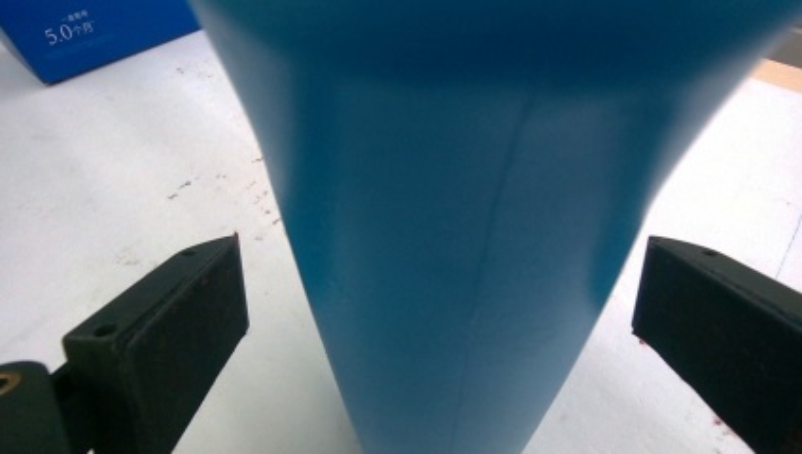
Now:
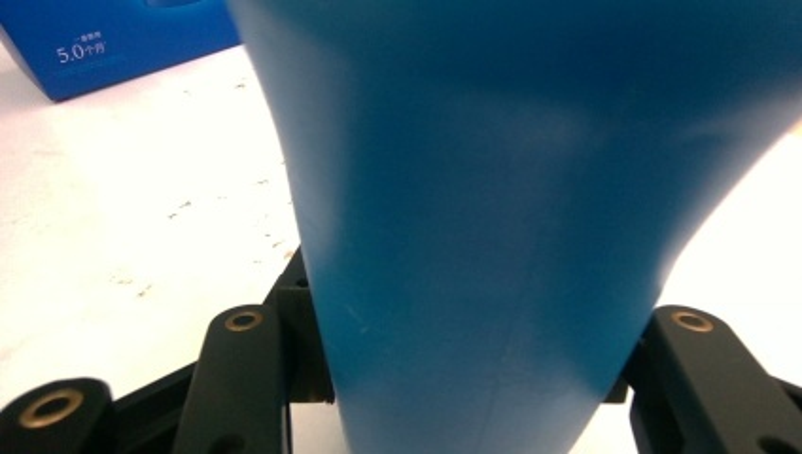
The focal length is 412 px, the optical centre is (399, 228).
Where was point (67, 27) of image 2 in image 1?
[54, 8]
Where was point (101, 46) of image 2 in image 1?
[88, 25]
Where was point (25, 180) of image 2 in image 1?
[25, 166]
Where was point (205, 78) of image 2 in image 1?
[196, 55]
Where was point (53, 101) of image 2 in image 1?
[46, 84]
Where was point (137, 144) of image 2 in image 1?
[133, 126]
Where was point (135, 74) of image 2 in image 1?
[125, 54]
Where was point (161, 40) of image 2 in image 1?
[150, 17]
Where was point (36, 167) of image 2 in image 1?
[35, 152]
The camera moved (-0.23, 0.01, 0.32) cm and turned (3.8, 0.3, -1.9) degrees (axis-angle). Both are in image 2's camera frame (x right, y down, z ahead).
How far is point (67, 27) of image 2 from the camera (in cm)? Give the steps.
In image 1: (54, 8)
Lens distortion: small
Corrected for the turn = (54, 8) rotated by (-3.8, -0.3, 1.9) degrees = (69, 30)
Disparity in y = 30 - 27 = 3 px, too small to triangulate
Depth by eye ≈ 29.7 cm
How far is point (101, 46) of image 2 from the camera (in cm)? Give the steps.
In image 1: (88, 25)
Lens distortion: small
Corrected for the turn = (88, 25) rotated by (-3.8, -0.3, 1.9) degrees = (100, 47)
Disparity in x = 100 - 101 = -1 px, too small to triangulate
Depth by eye ≈ 31.6 cm
